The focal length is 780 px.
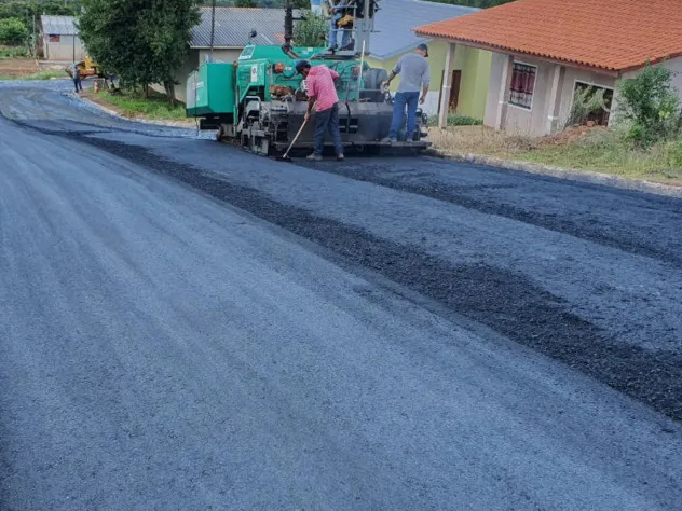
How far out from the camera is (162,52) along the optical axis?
32253 mm

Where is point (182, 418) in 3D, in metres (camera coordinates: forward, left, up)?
(4.25, 0.87, -0.90)

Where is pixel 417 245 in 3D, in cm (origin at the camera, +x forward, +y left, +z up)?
(738, -71, 10)

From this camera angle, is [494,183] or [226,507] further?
[494,183]

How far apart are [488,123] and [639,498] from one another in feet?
68.5

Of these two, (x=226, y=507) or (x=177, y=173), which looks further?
(x=177, y=173)

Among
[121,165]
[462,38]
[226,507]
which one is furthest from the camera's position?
[462,38]

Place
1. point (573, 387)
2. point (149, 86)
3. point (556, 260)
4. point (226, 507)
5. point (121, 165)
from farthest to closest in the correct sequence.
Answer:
point (149, 86) → point (121, 165) → point (556, 260) → point (573, 387) → point (226, 507)

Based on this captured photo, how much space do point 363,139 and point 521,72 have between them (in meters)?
9.66

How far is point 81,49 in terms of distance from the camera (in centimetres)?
6693

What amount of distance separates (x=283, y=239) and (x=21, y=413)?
3.75m

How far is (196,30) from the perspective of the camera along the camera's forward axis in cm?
3831

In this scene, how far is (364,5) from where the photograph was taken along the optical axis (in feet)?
51.3

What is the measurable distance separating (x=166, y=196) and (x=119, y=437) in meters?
6.12

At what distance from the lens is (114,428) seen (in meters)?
4.16

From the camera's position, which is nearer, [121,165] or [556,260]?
[556,260]

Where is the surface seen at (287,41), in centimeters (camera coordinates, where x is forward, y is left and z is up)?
(1618, 112, 446)

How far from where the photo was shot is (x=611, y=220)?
8.25 m

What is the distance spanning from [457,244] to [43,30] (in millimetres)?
66737

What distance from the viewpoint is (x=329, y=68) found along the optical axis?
1405 cm

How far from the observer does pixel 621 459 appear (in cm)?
387

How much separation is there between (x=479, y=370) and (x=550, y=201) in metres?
4.87

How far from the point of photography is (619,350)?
16.5 feet
